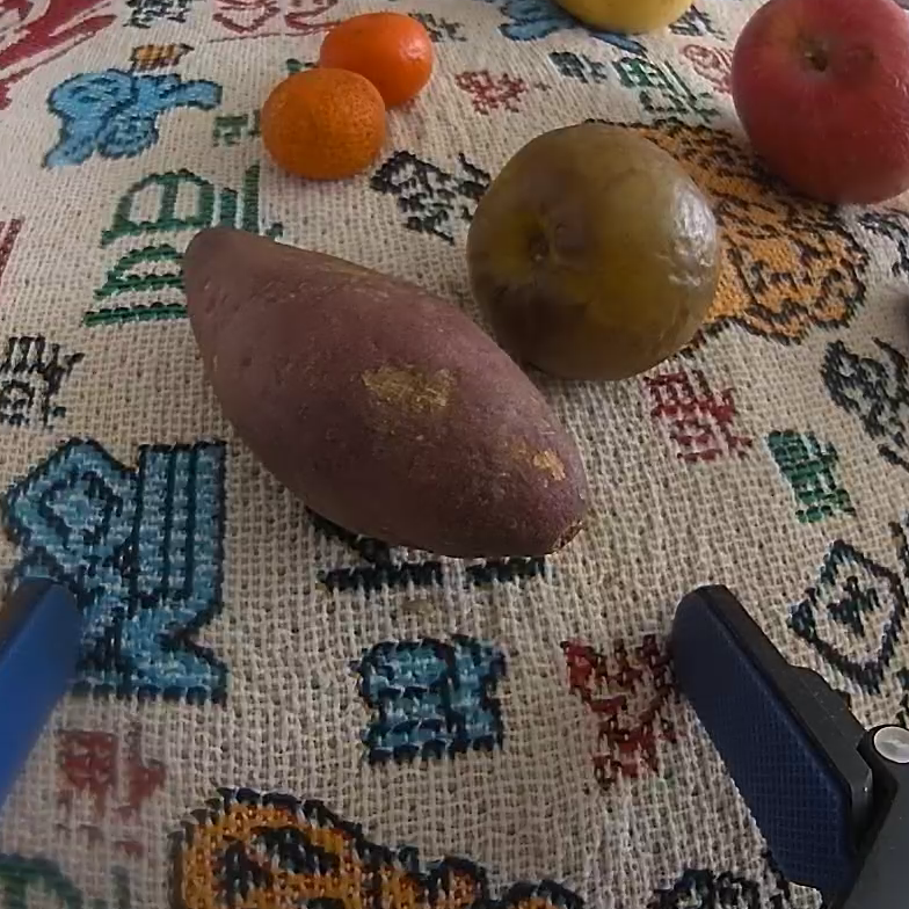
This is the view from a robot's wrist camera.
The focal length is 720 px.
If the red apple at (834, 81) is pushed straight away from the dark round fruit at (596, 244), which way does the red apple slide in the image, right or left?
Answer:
Right.
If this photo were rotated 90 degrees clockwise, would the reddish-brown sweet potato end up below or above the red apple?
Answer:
Above.
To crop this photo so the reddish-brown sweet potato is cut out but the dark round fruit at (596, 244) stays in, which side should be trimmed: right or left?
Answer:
Left.
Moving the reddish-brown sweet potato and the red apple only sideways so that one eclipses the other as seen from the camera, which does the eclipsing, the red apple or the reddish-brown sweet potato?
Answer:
The reddish-brown sweet potato.
